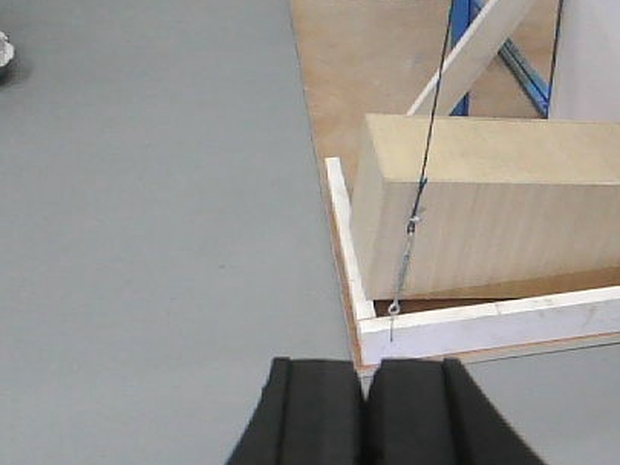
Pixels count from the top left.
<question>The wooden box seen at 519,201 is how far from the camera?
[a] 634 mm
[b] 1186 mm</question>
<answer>[b]</answer>
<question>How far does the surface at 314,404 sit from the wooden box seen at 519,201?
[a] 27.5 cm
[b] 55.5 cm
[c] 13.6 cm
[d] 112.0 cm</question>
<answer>[d]</answer>
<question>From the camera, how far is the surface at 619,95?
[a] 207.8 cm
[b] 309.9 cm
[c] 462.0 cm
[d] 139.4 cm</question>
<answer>[d]</answer>
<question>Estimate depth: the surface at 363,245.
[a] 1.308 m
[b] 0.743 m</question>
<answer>[a]</answer>
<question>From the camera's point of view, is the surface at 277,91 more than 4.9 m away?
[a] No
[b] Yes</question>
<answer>[a]</answer>
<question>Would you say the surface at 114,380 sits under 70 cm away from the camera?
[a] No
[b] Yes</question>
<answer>[a]</answer>
